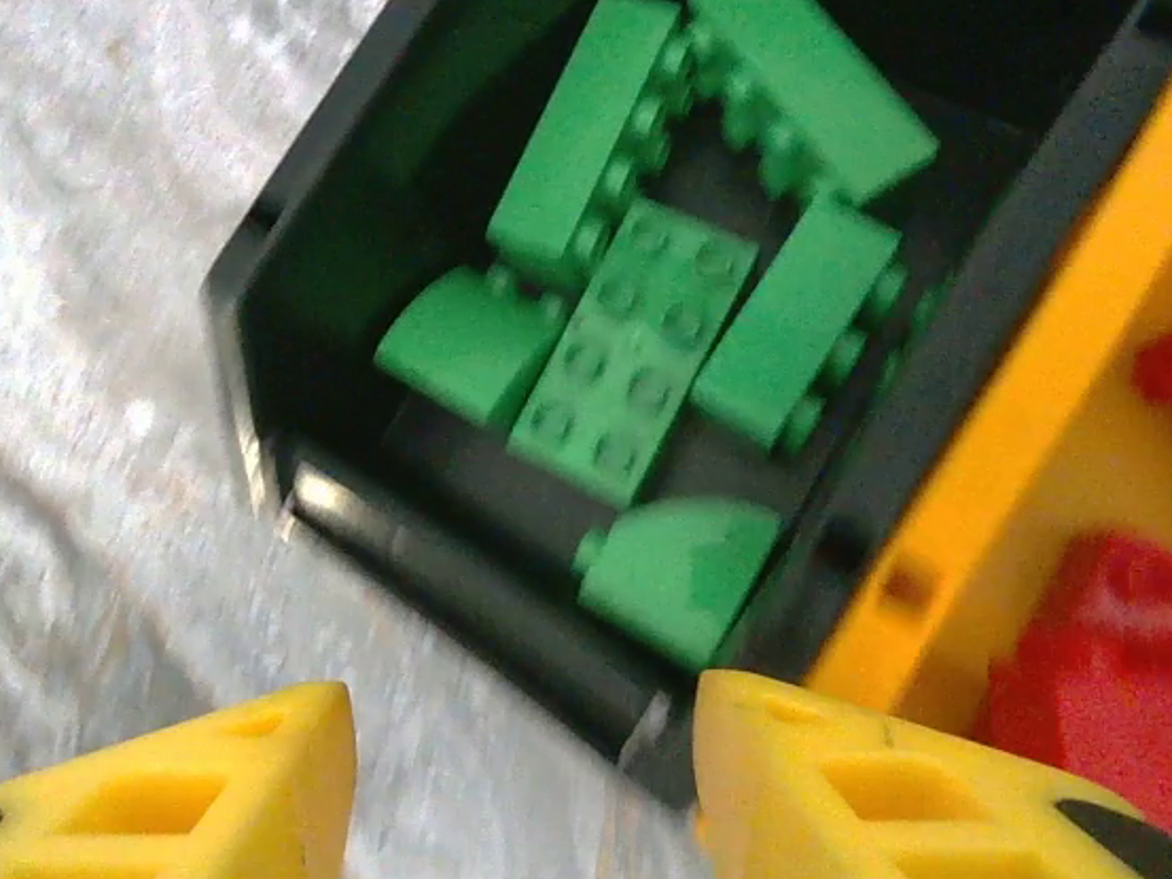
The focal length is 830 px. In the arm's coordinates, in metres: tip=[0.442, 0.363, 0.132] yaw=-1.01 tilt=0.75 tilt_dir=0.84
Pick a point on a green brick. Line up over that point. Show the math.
Green brick: at (600, 132)
Going straight down, the gripper lands at: (610, 683)
Error right in the image ≈ 0.004 m
Error up in the image ≈ 0.117 m
Image right, in the arm's axes = (cos(yaw), sin(yaw)) = (cos(-1.01), sin(-1.01)) = (0.532, -0.847)
Image up, in the arm's axes = (-sin(yaw), cos(yaw)) = (0.847, 0.532)
Move = error right × image right + error up × image up = 0.004 × (0.532, -0.847) + 0.117 × (0.847, 0.532) = (0.101, 0.059) m
Target = tip + move = (0.442, 0.363) + (0.101, 0.059) = (0.543, 0.422) m
Length of the move = √(0.101² + 0.059²) = 0.117 m
Already lined up (within 0.02 m)? 0.117 ≥ 0.02, so no
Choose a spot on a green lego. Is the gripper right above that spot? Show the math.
Green lego: at (605, 403)
Going straight down, the gripper lands at: (610, 683)
Error right in the image ≈ -0.001 m
Error up in the image ≈ 0.059 m
Image right, in the arm's axes = (cos(yaw), sin(yaw)) = (cos(-1.01), sin(-1.01)) = (0.532, -0.847)
Image up, in the arm's axes = (-sin(yaw), cos(yaw)) = (0.847, 0.532)
Move = error right × image right + error up × image up = -0.001 × (0.532, -0.847) + 0.059 × (0.847, 0.532) = (0.049, 0.032) m
Target = tip + move = (0.442, 0.363) + (0.049, 0.032) = (0.491, 0.395) m
Length of the move = √(0.049² + 0.032²) = 0.059 m
Lined up (within 0.02 m)? 0.059 ≥ 0.02, so no
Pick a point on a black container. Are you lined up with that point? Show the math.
Black container: at (1028, 37)
Going straight down, the gripper lands at: (610, 683)
Error right in the image ≈ 0.092 m
Error up in the image ≈ 0.123 m
Image right, in the arm's axes = (cos(yaw), sin(yaw)) = (cos(-1.01), sin(-1.01)) = (0.532, -0.847)
Image up, in the arm's axes = (-sin(yaw), cos(yaw)) = (0.847, 0.532)
Move = error right × image right + error up × image up = 0.092 × (0.532, -0.847) + 0.123 × (0.847, 0.532) = (0.153, -0.012) m
Target = tip + move = (0.442, 0.363) + (0.153, -0.012) = (0.595, 0.351) m
Length of the move = √(0.153² + (-0.012)²) = 0.153 m
Lined up (within 0.02 m)? 0.153 ≥ 0.02, so no
